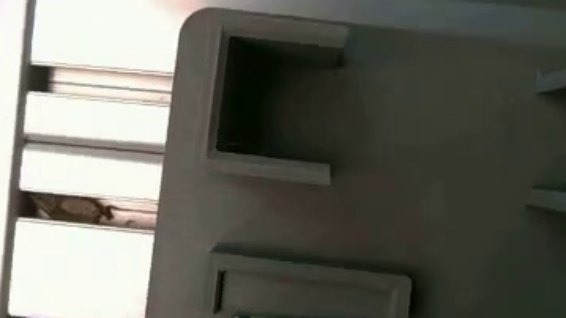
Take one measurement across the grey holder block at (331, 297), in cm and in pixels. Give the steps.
Physical span ≈ 5.5 cm
Edges: (212, 282), (407, 307)
Apparent span = √((407 − 212)² + (307 − 282)²) = 197 px
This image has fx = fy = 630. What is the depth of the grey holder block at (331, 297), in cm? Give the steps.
Distance from the camera = focal length × physical span ÷ apparent span = 630 × 5.5 ÷ 197 = 17.6 cm
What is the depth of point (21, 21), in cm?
19.7
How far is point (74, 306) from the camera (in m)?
0.20
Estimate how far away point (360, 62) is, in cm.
18.7
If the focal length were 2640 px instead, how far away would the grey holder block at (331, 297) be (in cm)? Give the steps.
Distance from the camera = focal length × physical span ÷ apparent span = 2640 × 5.5 ÷ 197 = 73.7 cm
